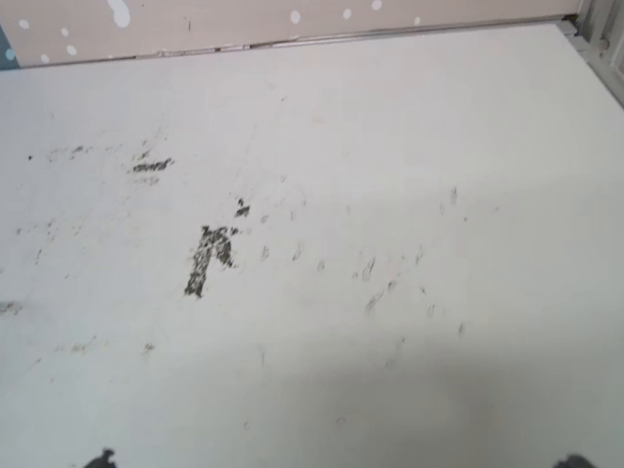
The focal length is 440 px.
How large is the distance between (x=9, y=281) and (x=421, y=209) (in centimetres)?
23.7

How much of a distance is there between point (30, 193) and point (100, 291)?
10.5 centimetres

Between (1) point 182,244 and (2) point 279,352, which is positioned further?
(1) point 182,244

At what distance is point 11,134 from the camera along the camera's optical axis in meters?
0.347

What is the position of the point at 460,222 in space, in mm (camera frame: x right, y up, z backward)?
(87, 6, -253)

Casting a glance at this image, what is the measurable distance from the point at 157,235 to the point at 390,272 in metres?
0.138

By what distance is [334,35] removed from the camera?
0.436 m

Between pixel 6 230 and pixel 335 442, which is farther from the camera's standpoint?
pixel 6 230

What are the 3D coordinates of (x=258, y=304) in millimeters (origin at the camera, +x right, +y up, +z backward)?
(-27, -34, -232)

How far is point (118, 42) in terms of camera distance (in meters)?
0.438

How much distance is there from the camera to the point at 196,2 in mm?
416

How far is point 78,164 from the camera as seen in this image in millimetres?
318

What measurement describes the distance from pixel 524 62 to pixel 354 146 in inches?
6.61

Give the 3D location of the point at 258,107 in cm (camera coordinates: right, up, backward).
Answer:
(-4.0, 9.1, -34.1)

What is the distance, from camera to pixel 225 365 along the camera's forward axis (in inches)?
8.38

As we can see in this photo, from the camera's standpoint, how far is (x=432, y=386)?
0.642 ft

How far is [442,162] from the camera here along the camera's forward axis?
285 mm

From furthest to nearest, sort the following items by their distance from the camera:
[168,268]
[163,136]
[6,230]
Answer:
[163,136] → [6,230] → [168,268]

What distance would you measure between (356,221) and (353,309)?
56 mm

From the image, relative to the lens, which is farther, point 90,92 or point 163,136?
point 90,92

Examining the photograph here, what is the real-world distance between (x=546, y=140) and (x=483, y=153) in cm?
4.6

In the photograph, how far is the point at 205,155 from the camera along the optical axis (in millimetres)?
312

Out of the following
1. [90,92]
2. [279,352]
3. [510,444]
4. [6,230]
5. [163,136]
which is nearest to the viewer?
[510,444]
